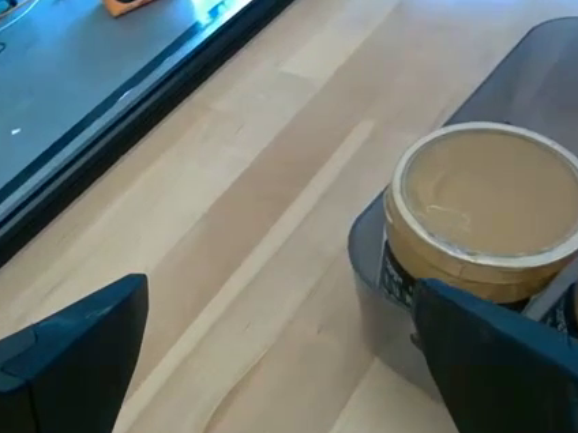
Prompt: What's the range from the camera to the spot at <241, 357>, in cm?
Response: About 23.4 cm

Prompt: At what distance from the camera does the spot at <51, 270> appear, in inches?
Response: About 11.0 in

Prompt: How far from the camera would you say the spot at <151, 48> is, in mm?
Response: About 1830 mm

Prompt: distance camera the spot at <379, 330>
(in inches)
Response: About 8.0 in

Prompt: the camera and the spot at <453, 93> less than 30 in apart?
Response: Yes

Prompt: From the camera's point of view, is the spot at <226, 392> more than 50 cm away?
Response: No

